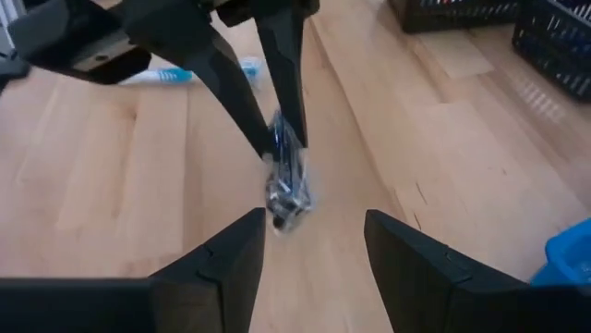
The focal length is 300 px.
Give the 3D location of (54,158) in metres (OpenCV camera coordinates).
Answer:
(-0.198, -0.008, 0.246)

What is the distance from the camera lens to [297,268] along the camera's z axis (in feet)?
0.57

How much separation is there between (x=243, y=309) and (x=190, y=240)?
127 millimetres

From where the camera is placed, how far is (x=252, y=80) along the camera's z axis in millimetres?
272

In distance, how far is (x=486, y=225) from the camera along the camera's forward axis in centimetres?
18.0

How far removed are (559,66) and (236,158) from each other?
258 mm

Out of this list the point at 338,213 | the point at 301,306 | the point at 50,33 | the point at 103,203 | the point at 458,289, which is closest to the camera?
the point at 458,289

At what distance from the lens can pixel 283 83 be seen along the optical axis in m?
0.13

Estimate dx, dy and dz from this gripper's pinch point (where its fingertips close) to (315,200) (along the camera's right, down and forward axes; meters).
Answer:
(0.004, 0.003, 0.092)

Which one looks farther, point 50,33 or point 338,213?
point 338,213

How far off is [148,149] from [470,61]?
0.948 feet

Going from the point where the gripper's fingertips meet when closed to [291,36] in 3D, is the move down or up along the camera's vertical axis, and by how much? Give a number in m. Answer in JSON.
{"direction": "up", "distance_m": 0.072}

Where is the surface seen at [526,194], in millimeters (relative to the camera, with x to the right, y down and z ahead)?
(149, 17, 189)

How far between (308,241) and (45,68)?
0.16 m

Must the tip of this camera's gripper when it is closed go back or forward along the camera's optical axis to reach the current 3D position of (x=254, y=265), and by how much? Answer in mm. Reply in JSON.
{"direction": "back", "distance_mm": 24}

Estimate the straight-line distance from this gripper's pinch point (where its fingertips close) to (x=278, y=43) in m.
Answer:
0.07

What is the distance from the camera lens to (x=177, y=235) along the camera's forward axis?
7.66 inches

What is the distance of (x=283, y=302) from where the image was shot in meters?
0.17

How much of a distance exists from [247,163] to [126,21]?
0.405 feet

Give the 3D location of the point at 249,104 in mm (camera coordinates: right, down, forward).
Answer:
(-19, -28, 132)

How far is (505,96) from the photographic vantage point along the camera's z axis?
238 millimetres

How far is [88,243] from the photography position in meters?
0.20

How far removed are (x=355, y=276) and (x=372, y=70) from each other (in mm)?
185

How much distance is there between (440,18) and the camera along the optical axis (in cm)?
28.5

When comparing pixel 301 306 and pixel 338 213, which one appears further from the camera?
pixel 338 213

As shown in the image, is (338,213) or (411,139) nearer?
(338,213)

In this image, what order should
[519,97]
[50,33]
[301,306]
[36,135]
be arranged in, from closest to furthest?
1. [50,33]
2. [301,306]
3. [519,97]
4. [36,135]
